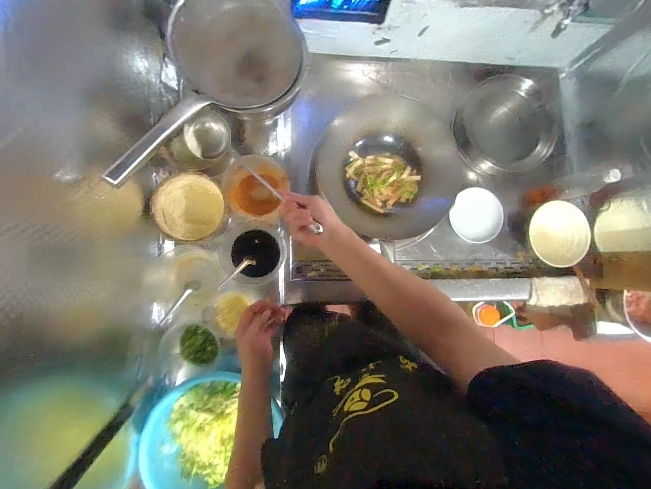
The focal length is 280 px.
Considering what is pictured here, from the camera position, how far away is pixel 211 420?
0.694 m

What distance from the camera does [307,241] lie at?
0.507 metres

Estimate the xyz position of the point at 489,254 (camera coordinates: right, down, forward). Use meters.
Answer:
(0.561, 0.033, 0.947)

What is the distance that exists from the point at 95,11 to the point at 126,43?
9.0 cm

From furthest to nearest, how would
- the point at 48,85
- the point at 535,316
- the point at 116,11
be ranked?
the point at 535,316, the point at 116,11, the point at 48,85

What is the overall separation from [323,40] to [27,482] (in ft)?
3.680

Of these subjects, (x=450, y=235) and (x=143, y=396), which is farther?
(x=450, y=235)

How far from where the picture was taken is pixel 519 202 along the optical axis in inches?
39.53

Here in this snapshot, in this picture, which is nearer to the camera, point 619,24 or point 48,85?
point 48,85

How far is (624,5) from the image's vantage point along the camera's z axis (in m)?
0.733

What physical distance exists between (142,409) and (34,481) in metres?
0.250

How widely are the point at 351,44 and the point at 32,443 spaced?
112.9 cm

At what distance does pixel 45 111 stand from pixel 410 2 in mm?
814

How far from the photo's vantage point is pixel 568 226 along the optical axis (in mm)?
914

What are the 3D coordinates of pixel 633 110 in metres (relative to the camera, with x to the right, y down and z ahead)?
(0.887, -0.386, 0.798)

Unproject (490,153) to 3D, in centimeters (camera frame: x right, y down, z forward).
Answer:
(61.8, -34.0, 103.7)

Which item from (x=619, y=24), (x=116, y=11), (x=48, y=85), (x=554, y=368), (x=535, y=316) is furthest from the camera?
(x=535, y=316)

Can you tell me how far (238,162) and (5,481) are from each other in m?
0.686

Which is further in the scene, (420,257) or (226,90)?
(420,257)

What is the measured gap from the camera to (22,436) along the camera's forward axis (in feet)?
1.324

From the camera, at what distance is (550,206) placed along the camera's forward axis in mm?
926

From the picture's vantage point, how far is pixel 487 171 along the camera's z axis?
0.970 meters

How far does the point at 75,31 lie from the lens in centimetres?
46.7
